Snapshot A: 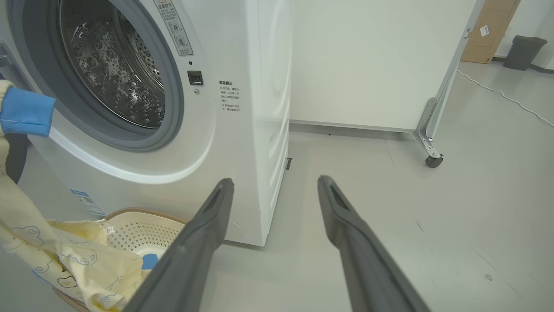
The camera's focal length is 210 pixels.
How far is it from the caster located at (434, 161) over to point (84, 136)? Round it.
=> About 118cm
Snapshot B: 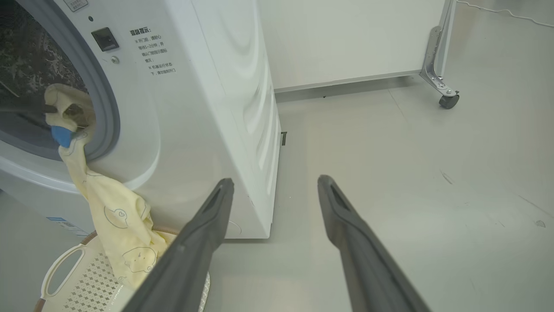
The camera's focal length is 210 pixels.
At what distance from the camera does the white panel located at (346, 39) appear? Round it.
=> About 77cm
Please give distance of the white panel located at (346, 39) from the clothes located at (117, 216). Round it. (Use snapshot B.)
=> About 86cm
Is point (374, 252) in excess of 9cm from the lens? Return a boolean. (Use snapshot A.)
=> False
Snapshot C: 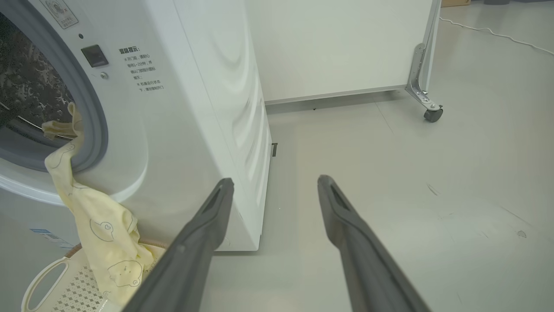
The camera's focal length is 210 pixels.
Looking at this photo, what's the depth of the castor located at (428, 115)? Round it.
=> About 81cm
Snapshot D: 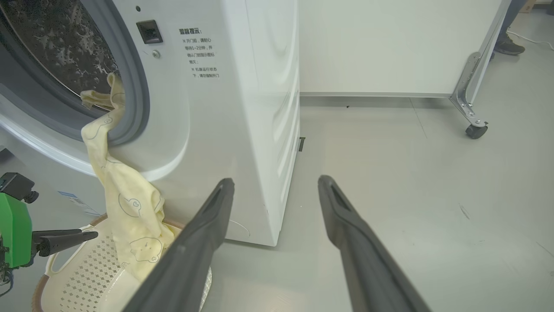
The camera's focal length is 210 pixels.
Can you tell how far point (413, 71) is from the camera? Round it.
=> About 78cm
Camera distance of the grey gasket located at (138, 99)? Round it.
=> About 29cm
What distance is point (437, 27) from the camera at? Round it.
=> About 67cm
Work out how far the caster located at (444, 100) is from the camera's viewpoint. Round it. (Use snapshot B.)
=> About 77cm
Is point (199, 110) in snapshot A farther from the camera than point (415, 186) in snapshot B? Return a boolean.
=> False
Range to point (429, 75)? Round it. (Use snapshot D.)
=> About 78cm
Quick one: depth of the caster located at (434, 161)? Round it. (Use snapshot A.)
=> About 89cm
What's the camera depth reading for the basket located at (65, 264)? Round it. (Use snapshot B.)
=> About 44cm
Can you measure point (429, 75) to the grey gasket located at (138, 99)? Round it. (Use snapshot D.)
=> About 93cm
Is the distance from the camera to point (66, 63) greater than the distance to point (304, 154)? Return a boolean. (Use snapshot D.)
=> False
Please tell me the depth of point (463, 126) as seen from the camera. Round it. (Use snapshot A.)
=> About 115cm
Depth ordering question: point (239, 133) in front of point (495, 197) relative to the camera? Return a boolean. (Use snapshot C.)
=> True
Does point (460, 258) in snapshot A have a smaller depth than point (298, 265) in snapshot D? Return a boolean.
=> False
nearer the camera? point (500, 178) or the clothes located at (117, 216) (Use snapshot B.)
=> The clothes located at (117, 216)
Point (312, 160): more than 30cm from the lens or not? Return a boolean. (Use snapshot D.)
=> True
